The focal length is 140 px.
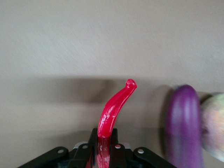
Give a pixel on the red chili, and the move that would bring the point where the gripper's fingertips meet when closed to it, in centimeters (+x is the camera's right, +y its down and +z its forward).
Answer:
[115,108], offset (1.3, -3.9, -2.8)

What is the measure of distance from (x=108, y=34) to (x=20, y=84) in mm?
111

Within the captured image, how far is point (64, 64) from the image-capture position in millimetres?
150

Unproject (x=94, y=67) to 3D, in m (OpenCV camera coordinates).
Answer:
(-0.021, -0.021, 0.156)

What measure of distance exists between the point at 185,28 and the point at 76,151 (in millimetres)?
185

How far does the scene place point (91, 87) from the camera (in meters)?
0.157

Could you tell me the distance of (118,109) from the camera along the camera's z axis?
0.138 meters

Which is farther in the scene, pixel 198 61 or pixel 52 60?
pixel 198 61

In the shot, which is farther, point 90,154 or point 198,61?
point 198,61

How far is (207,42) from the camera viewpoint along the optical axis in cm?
17.4

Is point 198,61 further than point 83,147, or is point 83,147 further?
point 198,61

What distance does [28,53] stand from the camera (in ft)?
0.470

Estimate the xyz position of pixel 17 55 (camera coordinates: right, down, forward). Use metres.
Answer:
(-0.101, -0.032, 0.142)

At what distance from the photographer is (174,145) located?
5.76 inches

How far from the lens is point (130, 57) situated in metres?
0.161

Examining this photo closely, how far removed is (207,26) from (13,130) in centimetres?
26.4

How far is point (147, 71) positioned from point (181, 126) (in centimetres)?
7.2

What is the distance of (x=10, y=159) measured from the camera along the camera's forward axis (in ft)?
0.496
